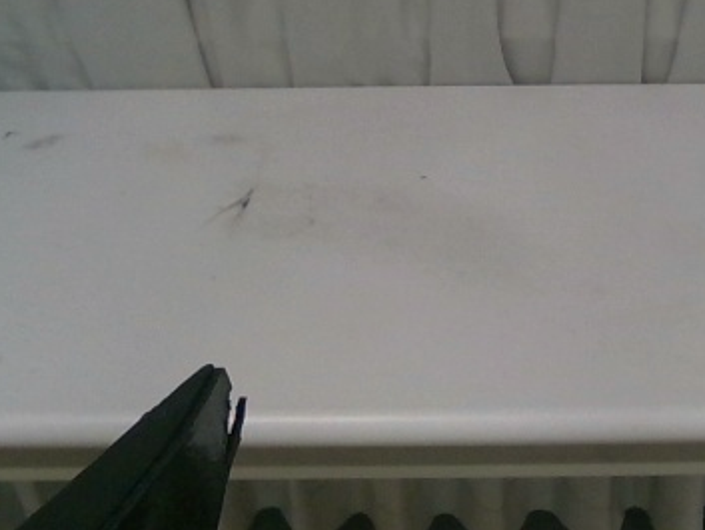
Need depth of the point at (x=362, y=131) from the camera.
I'd estimate 0.728 meters.
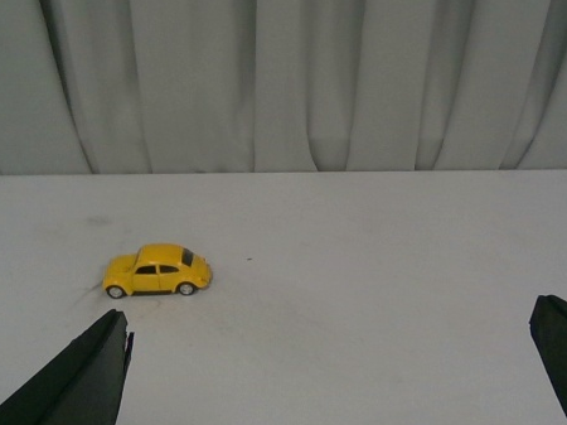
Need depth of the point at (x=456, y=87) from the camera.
I'd estimate 0.612 meters.
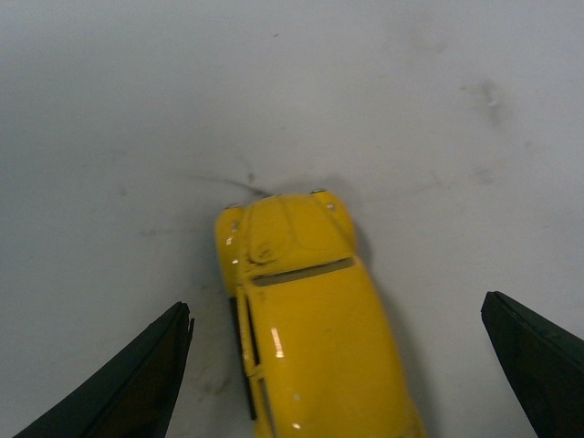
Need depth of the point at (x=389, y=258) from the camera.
I'd estimate 0.147 meters.
